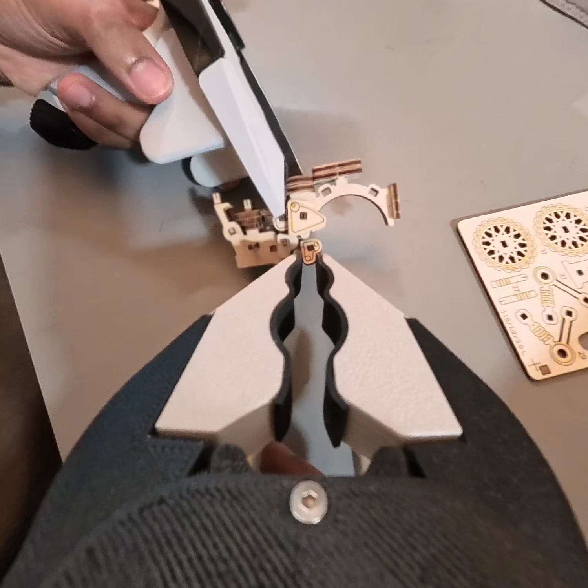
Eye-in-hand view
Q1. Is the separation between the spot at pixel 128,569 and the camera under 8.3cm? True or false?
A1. true

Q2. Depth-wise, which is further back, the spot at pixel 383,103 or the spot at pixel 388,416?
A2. the spot at pixel 383,103

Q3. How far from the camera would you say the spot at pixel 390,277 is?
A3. 17.2cm

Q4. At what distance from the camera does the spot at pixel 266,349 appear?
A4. 8.4cm

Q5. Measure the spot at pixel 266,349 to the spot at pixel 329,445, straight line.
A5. 8.7cm

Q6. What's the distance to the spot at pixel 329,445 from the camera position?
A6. 14.7cm

